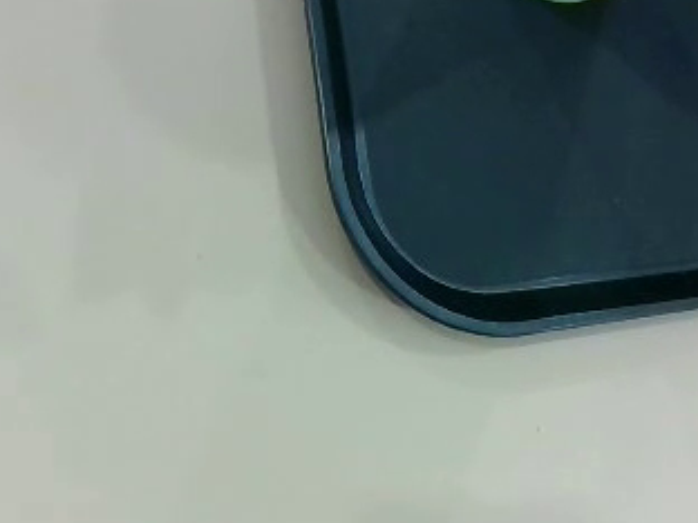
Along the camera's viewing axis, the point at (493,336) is 10.5 inches out.
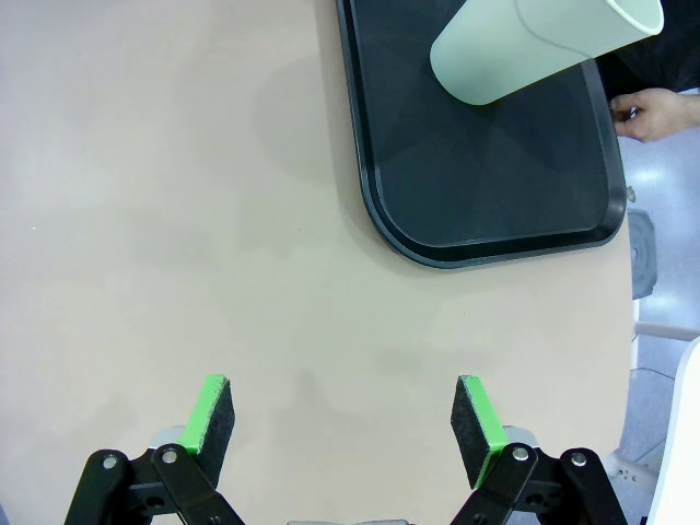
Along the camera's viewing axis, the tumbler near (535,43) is 6.9 inches out.
